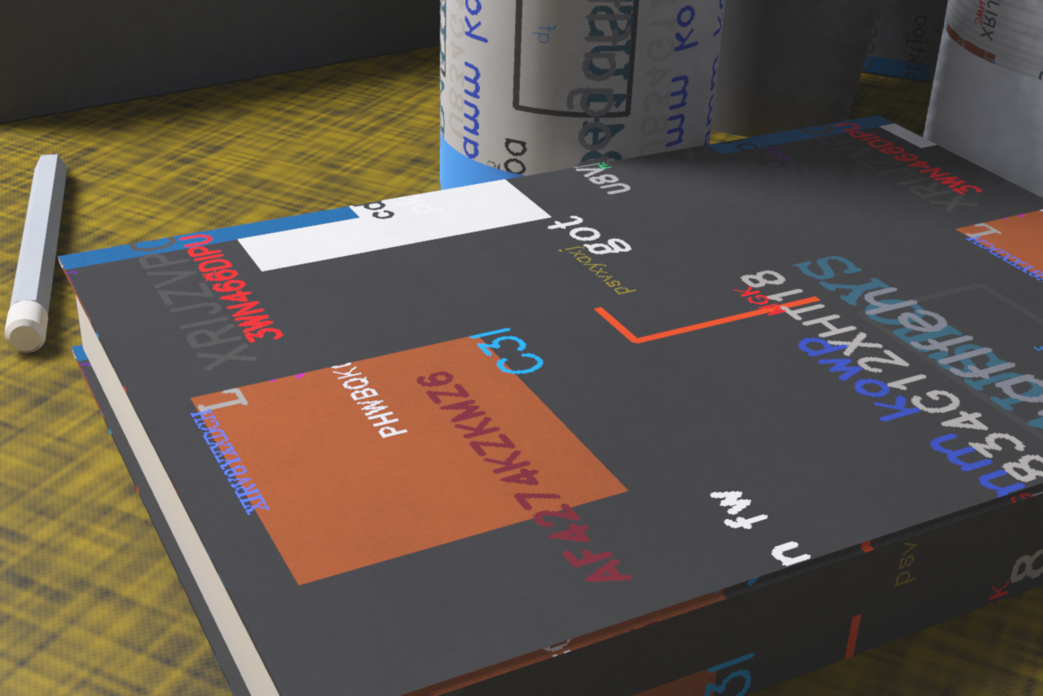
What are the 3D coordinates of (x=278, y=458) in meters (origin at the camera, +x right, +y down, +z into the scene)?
(-0.037, 0.017, 0.211)

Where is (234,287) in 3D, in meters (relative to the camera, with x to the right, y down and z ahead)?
(-0.053, -0.011, 0.258)

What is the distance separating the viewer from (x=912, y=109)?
0.415m

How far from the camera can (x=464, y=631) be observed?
0.587 ft

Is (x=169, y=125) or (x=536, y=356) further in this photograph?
(x=169, y=125)

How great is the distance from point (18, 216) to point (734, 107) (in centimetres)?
18.9

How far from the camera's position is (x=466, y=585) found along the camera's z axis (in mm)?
187

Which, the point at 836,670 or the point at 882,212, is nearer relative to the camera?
the point at 836,670

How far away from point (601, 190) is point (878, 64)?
6.87 inches

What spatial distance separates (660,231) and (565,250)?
22 mm

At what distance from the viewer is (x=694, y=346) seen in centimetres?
24.5

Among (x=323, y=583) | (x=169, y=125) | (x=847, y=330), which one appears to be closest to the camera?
(x=323, y=583)

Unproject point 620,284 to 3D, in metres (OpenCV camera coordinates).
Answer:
(0.019, -0.012, 0.264)

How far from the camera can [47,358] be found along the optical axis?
275 mm

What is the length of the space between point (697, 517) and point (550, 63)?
5.49 inches

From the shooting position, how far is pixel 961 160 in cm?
32.5

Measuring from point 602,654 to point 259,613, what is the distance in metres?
0.045

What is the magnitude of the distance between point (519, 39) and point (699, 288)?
0.080m

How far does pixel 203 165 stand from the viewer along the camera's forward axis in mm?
361

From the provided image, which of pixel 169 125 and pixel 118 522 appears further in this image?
pixel 169 125

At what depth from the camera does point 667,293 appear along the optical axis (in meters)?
0.262

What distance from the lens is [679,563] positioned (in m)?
0.192

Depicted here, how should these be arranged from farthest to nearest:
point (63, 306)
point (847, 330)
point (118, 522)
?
1. point (63, 306)
2. point (847, 330)
3. point (118, 522)
